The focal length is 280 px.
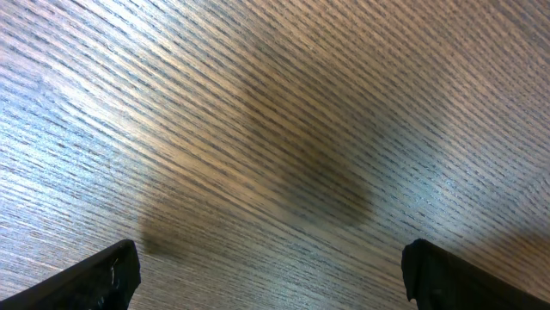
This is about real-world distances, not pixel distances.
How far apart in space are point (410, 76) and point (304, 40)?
37 millimetres

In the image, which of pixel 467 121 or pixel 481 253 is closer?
pixel 467 121

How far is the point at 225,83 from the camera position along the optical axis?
3.38 inches

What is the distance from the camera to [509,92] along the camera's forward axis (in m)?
0.096

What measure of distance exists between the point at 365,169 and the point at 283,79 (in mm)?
43

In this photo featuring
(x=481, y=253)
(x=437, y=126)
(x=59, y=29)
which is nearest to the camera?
(x=59, y=29)

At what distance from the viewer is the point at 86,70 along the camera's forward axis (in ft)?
0.266

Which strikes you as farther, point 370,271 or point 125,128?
point 370,271

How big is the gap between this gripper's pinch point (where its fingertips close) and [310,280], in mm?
31

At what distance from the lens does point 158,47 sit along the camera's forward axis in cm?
8.1

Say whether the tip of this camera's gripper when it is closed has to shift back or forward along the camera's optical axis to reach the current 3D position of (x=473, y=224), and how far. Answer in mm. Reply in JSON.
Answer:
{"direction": "forward", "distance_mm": 18}

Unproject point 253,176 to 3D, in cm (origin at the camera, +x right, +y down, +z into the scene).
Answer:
(-0.8, 0.7, 9.7)

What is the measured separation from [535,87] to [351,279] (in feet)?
0.322

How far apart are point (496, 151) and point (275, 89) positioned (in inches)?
3.38

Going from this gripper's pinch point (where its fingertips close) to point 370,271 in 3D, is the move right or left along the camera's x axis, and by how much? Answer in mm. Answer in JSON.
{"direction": "right", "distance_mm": 41}

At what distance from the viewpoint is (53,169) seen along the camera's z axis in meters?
0.090

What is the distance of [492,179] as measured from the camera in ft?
0.351

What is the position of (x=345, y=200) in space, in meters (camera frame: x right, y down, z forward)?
(0.026, 0.016, 0.104)

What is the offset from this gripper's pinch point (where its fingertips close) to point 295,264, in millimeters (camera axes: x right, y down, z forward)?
(9, 10, 17)

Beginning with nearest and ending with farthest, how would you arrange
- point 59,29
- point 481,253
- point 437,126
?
point 59,29
point 437,126
point 481,253

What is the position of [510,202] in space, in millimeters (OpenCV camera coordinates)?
(95, 19, 112)

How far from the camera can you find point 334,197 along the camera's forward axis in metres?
0.103

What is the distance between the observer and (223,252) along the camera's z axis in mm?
107

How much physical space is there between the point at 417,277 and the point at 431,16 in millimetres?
82

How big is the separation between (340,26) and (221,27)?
0.116 feet

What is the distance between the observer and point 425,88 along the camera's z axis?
0.092 meters
